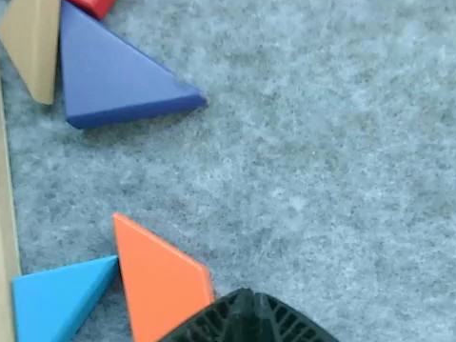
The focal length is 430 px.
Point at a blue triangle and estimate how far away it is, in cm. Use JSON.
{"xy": [52, 311], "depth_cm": 12.9}
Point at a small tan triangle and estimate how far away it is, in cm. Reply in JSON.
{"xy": [32, 30], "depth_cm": 14.4}
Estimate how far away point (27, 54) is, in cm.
14.3
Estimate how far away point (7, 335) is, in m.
0.13
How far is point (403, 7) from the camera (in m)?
0.15
